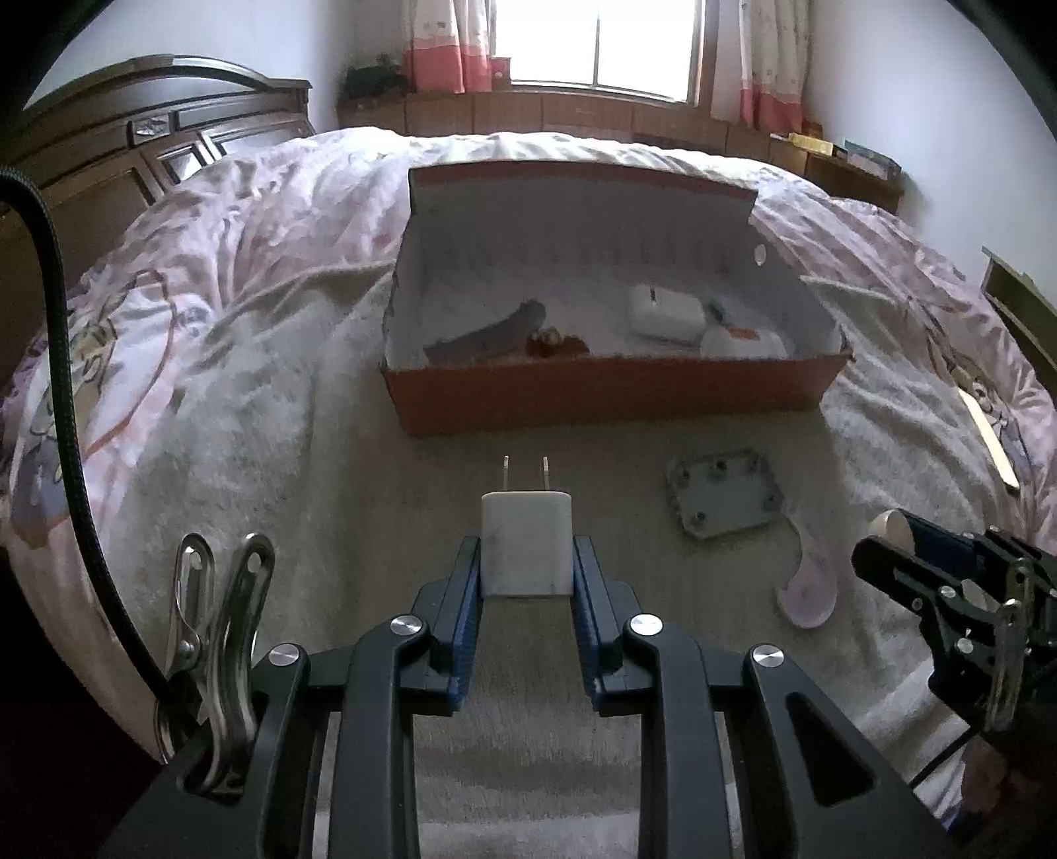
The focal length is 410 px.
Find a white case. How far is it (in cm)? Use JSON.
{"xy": [664, 311], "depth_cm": 24.2}
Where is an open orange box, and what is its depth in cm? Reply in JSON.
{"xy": [608, 394], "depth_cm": 19.6}
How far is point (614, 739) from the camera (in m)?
0.129
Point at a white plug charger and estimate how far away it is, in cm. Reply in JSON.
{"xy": [527, 546], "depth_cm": 10.5}
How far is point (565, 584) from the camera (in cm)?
10.0
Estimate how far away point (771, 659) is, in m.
0.061
